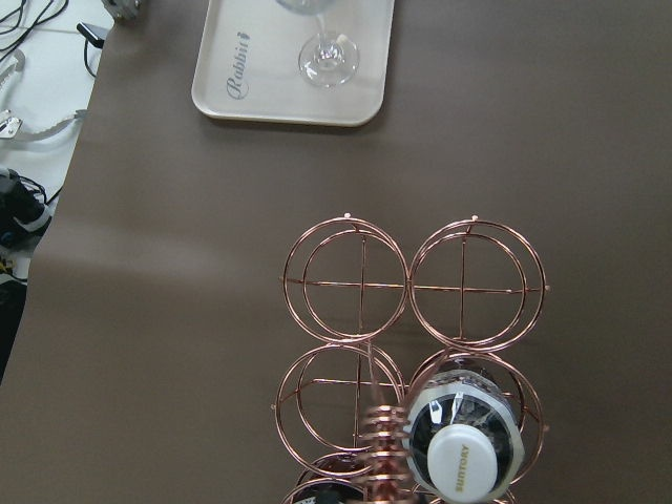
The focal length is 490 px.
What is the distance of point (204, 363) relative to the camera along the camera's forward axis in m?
0.529

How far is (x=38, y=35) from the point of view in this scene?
31.91 inches

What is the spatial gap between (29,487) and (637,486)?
60.9 cm

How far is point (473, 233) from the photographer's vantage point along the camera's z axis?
529 millimetres

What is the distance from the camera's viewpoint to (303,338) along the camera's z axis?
52.4 cm

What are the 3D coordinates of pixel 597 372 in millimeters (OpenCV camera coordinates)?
(258, 116, 482)

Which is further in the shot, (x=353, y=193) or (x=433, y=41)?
(x=433, y=41)

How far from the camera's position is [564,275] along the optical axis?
511 mm

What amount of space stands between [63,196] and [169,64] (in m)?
0.217

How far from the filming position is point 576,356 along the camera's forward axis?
488 mm

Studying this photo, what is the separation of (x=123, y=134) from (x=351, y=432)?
0.452 meters

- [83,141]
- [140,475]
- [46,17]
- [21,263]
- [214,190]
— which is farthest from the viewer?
[46,17]

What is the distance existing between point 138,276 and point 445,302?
348 millimetres

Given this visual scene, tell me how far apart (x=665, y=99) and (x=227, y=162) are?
0.510 m

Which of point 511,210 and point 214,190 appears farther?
point 214,190

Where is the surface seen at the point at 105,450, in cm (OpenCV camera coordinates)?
(-24.4, 20.8, 51.5)

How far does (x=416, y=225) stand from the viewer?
0.544 m

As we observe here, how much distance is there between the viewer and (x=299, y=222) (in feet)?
1.835

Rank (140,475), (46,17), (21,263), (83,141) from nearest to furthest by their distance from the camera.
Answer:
(140,475), (83,141), (21,263), (46,17)

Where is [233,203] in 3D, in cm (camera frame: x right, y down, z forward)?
(-12.1, -6.1, 57.4)

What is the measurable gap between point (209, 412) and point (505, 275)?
0.344 meters

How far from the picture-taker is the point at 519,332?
1.643 feet

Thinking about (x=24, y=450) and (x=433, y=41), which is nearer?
(x=24, y=450)
